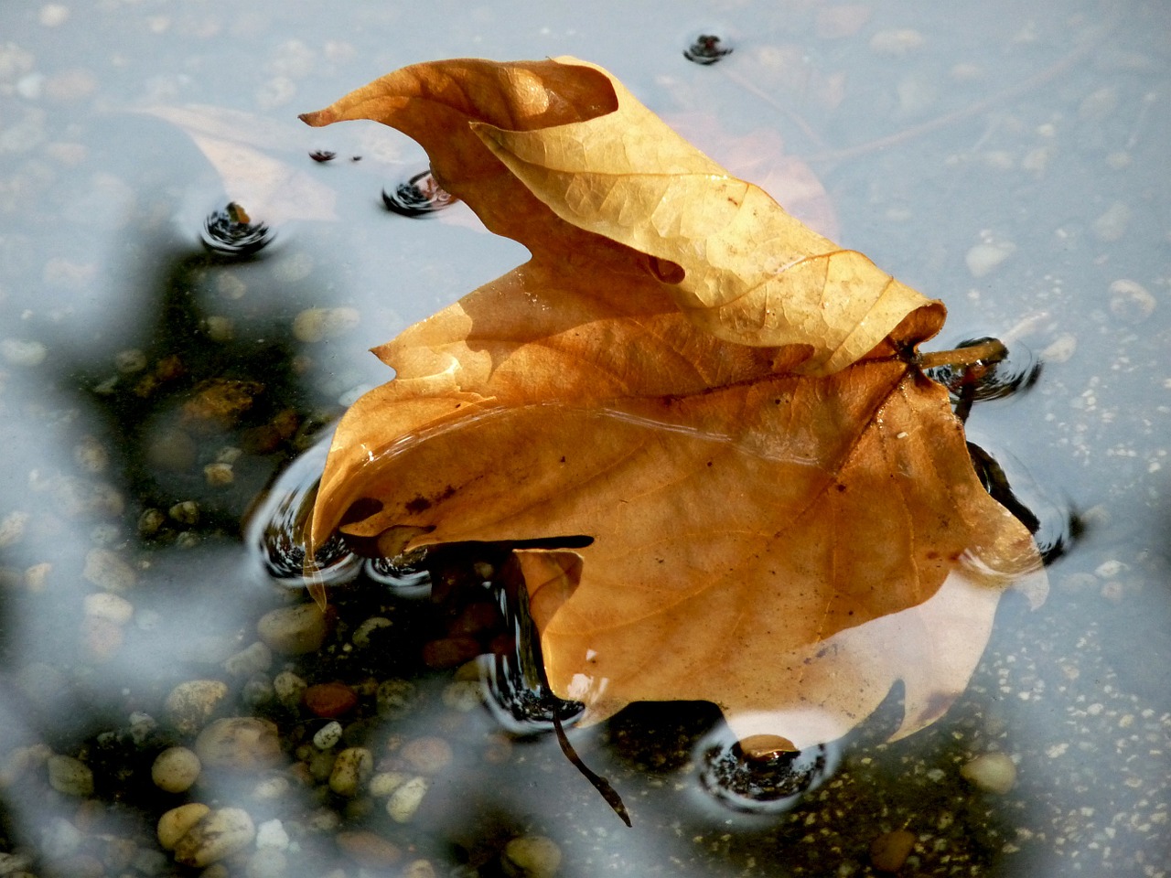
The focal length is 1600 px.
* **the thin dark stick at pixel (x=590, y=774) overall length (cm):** 2.6
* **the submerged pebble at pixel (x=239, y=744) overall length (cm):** 1.7
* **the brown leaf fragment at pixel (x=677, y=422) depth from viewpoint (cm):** 31.0
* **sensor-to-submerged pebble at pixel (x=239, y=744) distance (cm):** 31.8
